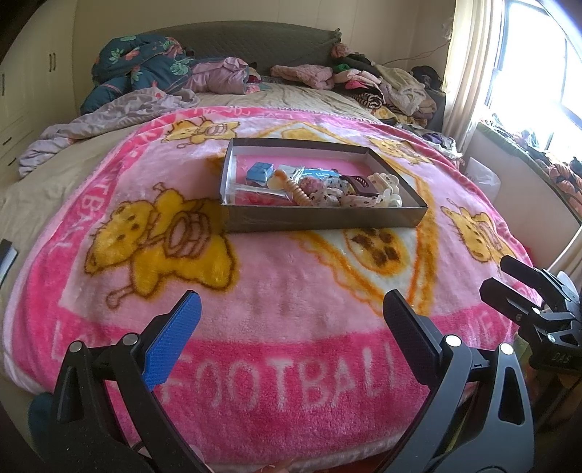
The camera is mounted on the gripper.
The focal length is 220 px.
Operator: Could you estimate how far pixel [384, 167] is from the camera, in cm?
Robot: 41.5 cm.
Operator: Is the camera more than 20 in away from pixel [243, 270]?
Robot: Nope.
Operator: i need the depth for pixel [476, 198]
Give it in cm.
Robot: 46.4 cm.
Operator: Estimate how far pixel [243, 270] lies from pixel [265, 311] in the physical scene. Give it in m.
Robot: 0.051 m.
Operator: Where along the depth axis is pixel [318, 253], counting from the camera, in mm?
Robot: 260 mm.
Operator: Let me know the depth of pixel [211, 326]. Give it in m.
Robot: 0.183 m.
